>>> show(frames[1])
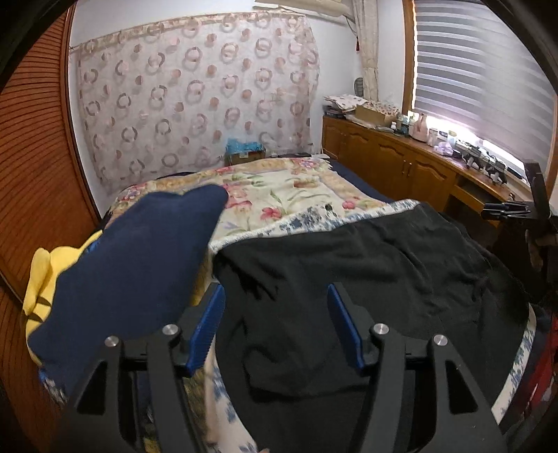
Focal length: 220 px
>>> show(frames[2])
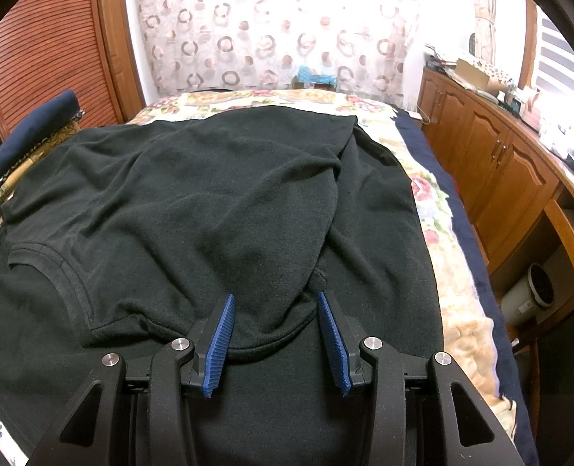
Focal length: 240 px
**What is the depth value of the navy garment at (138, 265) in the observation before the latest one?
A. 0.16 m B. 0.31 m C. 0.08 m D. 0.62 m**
A

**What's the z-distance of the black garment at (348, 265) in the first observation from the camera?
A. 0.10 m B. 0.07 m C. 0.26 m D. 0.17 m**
C

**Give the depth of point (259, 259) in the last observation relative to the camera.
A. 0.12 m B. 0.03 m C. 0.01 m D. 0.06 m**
A

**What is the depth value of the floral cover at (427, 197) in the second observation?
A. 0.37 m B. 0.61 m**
B

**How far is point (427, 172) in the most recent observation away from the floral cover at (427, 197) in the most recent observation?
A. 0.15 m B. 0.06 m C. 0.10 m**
A

